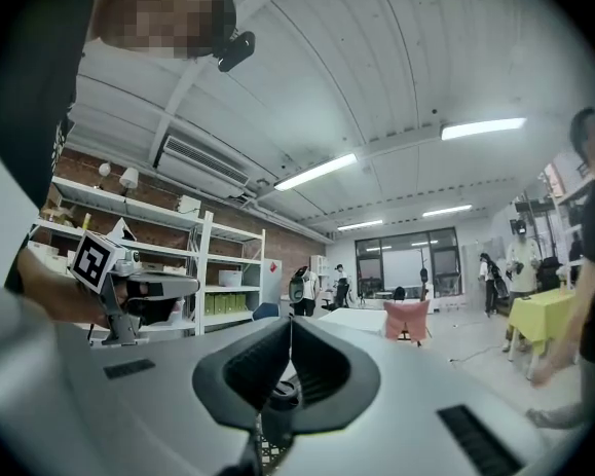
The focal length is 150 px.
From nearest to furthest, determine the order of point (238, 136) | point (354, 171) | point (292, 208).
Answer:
point (238, 136), point (354, 171), point (292, 208)

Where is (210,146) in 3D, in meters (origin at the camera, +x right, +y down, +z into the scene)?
(-1.220, -1.303, 1.823)

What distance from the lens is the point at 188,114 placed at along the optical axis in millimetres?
1277

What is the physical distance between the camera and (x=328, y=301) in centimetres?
365.4

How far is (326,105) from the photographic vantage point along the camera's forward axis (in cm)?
135.1

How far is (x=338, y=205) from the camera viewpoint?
3605mm

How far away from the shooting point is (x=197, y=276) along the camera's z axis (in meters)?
1.604

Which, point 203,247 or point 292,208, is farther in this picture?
point 292,208

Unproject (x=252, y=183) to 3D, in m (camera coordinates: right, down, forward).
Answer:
(-0.842, -1.028, 2.750)

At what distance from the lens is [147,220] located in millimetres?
1574

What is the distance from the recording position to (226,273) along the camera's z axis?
205.5 centimetres

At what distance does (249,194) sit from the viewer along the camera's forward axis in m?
2.716

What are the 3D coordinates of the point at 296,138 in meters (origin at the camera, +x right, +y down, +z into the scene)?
(-0.005, -1.283, 1.799)

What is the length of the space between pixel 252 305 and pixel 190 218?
164.0 cm

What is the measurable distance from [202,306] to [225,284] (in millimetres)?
496

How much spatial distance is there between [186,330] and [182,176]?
228.3 centimetres

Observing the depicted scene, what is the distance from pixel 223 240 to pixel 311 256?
290.4 centimetres

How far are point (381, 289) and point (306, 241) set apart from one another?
3037 mm

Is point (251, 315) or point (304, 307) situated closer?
point (251, 315)

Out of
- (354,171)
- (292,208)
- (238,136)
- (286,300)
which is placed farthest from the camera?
(292,208)

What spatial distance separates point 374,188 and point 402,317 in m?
2.320

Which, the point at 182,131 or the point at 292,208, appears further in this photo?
the point at 292,208

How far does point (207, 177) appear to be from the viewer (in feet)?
6.452
